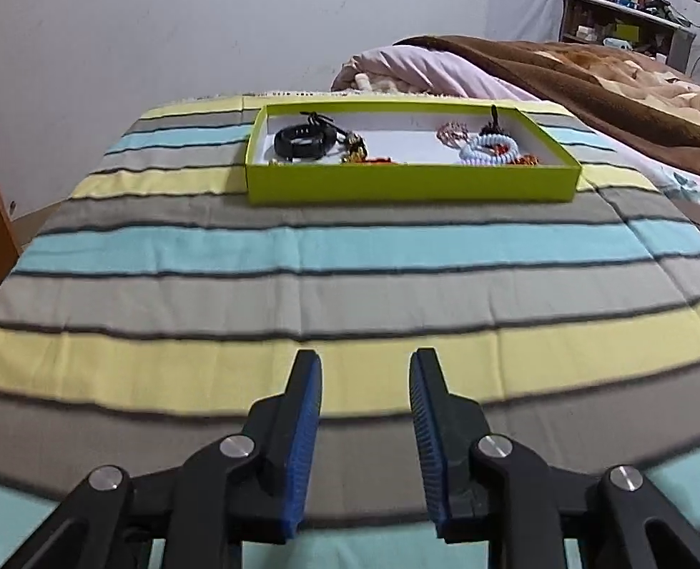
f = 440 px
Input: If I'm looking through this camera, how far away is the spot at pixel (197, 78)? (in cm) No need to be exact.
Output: 120 cm.
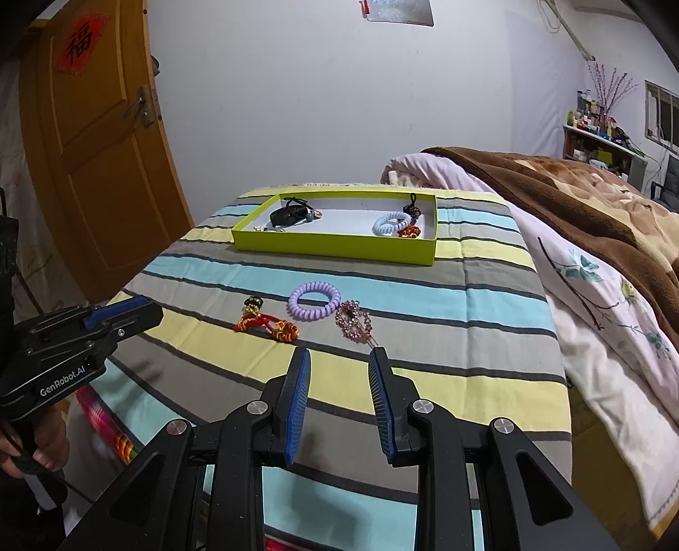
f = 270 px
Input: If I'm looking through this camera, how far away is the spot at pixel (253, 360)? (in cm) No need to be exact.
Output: 22 cm.
